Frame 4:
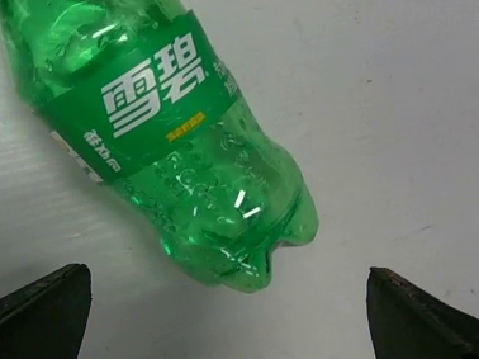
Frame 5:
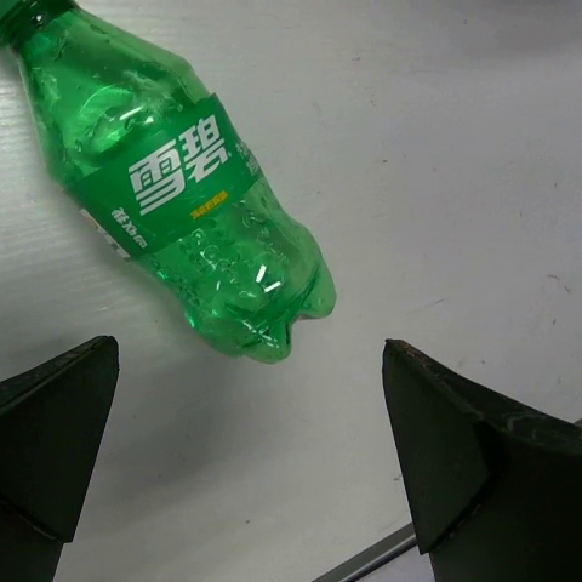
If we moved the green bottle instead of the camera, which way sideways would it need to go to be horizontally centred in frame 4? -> right
